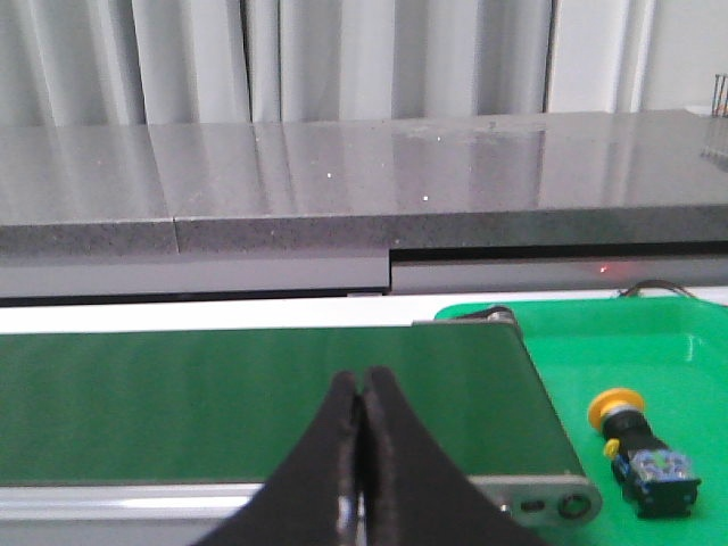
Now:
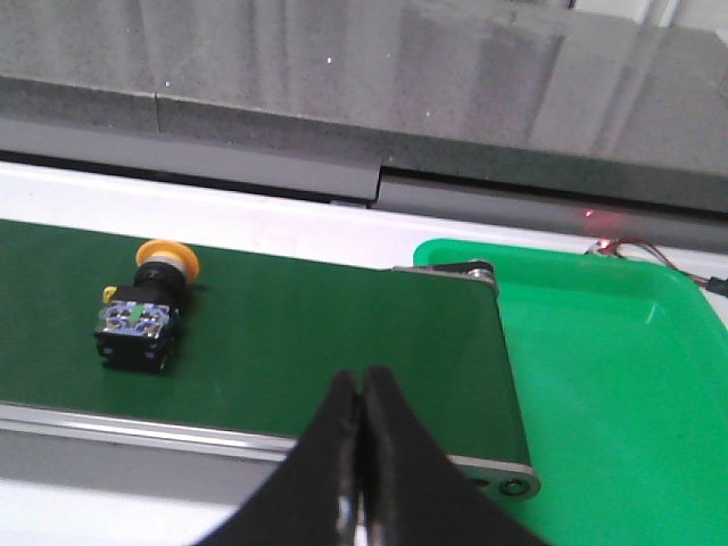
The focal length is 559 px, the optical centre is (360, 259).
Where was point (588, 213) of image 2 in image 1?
[603, 268]
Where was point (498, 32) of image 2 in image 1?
[481, 137]
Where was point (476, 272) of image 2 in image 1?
[495, 315]
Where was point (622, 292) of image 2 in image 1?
[656, 331]
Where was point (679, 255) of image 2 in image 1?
[704, 291]
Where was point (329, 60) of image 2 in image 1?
[329, 175]
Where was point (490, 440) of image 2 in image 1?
[538, 457]
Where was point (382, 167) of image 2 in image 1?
[391, 252]
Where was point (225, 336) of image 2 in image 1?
[250, 399]
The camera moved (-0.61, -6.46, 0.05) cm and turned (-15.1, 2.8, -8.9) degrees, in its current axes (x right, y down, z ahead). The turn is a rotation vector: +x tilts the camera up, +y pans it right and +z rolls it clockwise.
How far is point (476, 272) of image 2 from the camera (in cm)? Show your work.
In image 1: (495, 315)
Lens distortion: small
Corrected for the turn = (495, 315) rotated by (15.1, -2.8, 8.9) degrees = (468, 186)
Parallax in y = 186 − 272 = -86 px
Pixels from centre = 186 − 259 = -73 px
Depth = (focal length × move down − pixels from centre × move ahead) ÷ parallax = (559 × (-6.46) − (-73) × 0.05) ÷ (-86) = (-3611.14 − (-3.65)) ÷ (-86) = -3607.49 ÷ (-86) = 41.9 cm
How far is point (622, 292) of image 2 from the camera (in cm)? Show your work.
In image 1: (656, 331)
Lens distortion: small
Corrected for the turn = (656, 331) rotated by (15.1, -2.8, 8.9) degrees = (617, 225)
Parallax in y = 225 − 292 = -67 px
Pixels from centre = 225 − 259 = -34 px
Depth = (focal length × move down − pixels from centre × move ahead) ÷ parallax = (559 × (-6.46) − (-34) × 0.05) ÷ (-67) = (-3611.14 − (-1.7)) ÷ (-67) = -3609.44 ÷ (-67) = 53.9 cm
